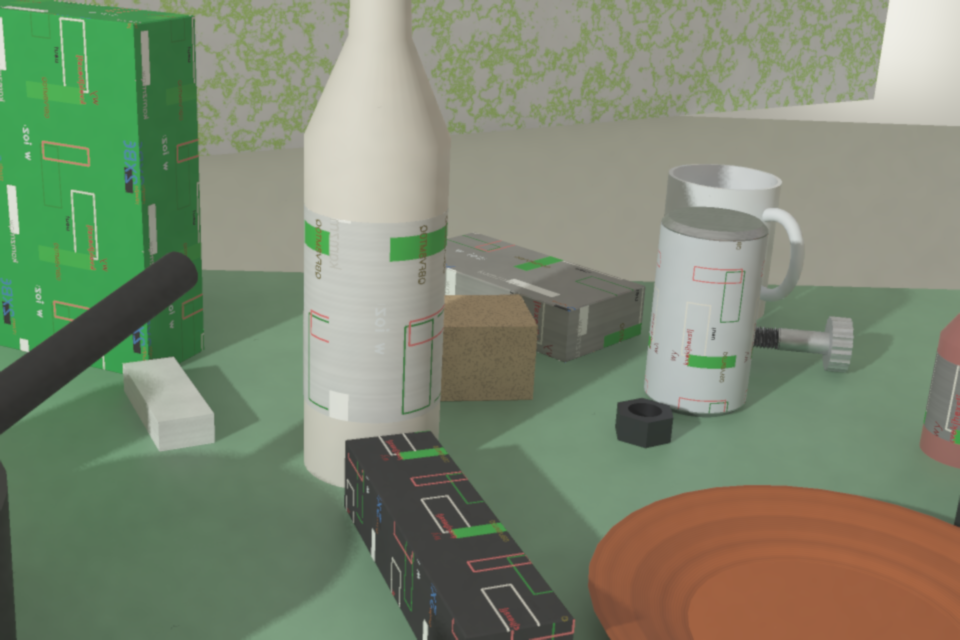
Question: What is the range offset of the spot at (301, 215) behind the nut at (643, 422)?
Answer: about 2.680 m

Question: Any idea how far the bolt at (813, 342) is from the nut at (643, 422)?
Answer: about 0.191 m

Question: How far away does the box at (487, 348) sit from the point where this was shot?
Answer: about 0.776 m

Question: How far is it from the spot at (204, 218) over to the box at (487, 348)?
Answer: about 2.681 m

